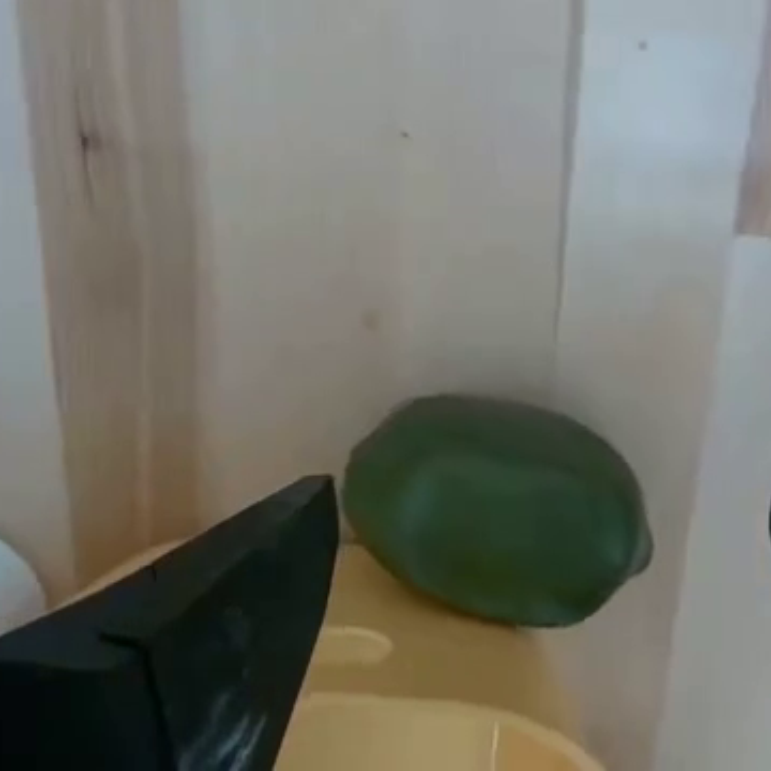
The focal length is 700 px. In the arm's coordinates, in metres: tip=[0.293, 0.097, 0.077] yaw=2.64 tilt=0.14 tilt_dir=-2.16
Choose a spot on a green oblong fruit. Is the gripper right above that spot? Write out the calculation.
Green oblong fruit: at (493, 502)
Where the gripper would land: (532, 411)
Error right in the image ≈ -0.009 m
Error up in the image ≈ -0.014 m
Image right, in the arm's axes = (cos(yaw), sin(yaw)) = (cos(2.64), sin(2.64)) = (-0.877, 0.481)
Image up, in the arm's axes = (-sin(yaw), cos(yaw)) = (-0.481, -0.877)
Move = error right × image right + error up × image up = -0.009 × (-0.877, 0.481) + (-0.014) × (-0.481, -0.877) = (0.015, 0.008) m
Target = tip + move = (0.293, 0.097) + (0.015, 0.008) = (0.308, 0.105) m
Length of the move = √(0.015² + 0.008²) = 0.017 m
Lined up (within 0.02 m)? 0.017 < 0.02, so yes
